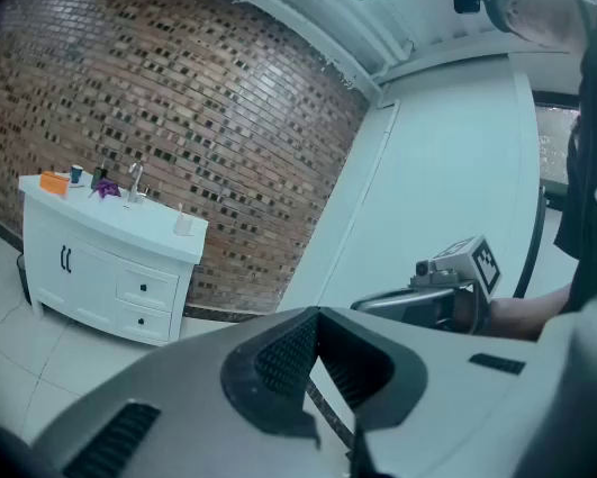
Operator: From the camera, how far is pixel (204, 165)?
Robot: I'd say 98.4 cm.
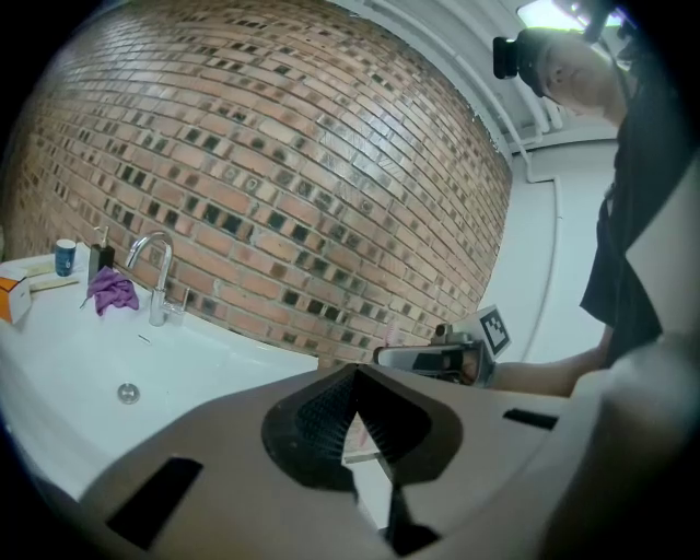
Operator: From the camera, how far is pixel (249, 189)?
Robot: I'd say 37.7 cm.
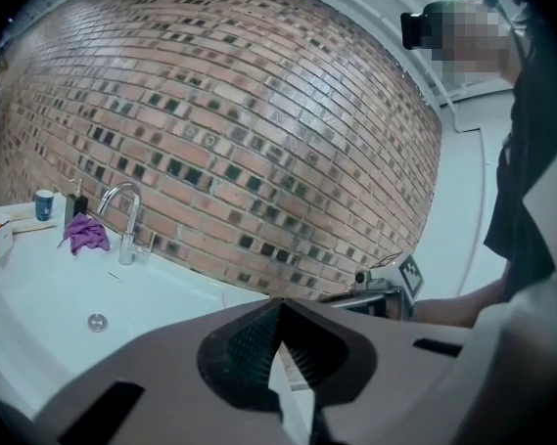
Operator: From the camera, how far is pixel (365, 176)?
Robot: I'd say 56.8 cm.
